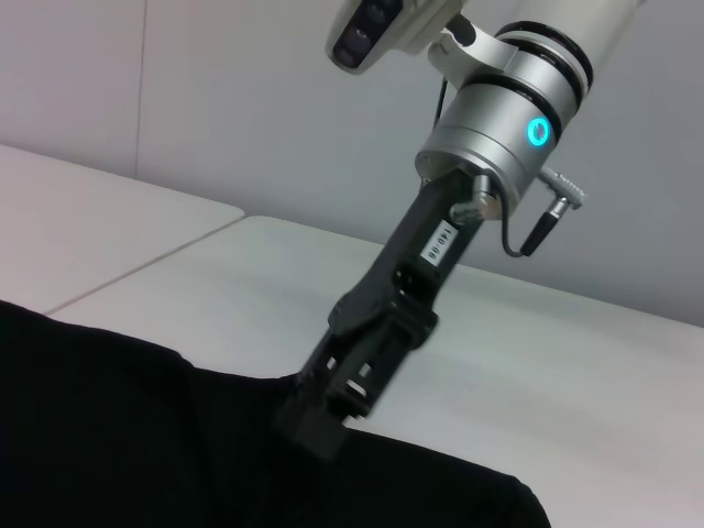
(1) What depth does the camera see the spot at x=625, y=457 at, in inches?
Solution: 17.6 inches.
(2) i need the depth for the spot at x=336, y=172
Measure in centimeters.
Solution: 80.6 centimeters.
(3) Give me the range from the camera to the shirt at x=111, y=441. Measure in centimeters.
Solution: 36.1 centimeters.
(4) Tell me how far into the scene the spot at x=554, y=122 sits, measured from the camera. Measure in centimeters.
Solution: 37.2 centimeters.
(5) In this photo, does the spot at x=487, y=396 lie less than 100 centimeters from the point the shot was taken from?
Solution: Yes.
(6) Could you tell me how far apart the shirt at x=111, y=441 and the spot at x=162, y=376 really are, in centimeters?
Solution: 6.7 centimeters.
